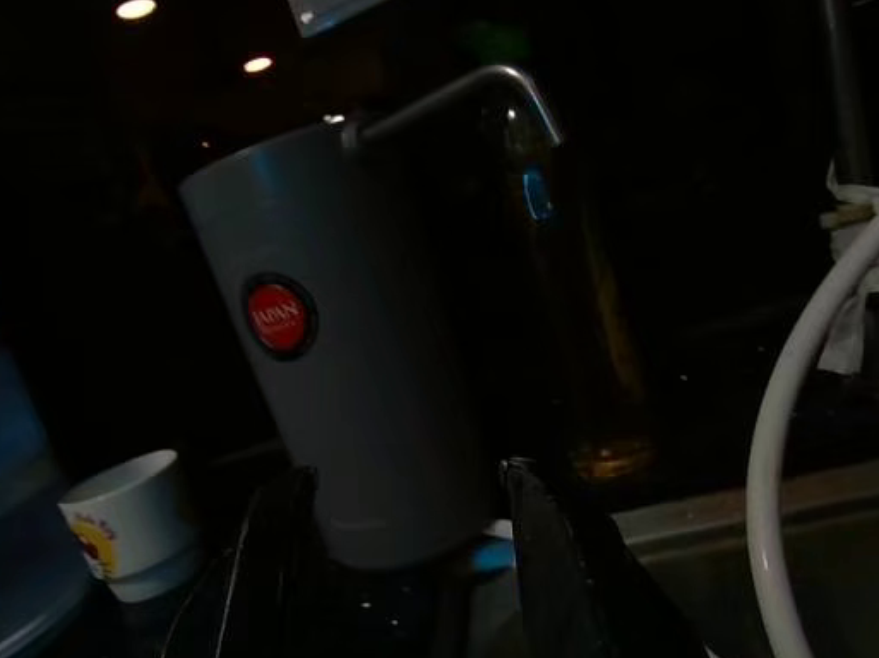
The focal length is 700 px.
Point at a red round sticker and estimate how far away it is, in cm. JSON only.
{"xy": [276, 309], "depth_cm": 36.7}
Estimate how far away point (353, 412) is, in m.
0.37
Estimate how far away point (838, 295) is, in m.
0.24
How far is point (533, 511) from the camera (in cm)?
9.7
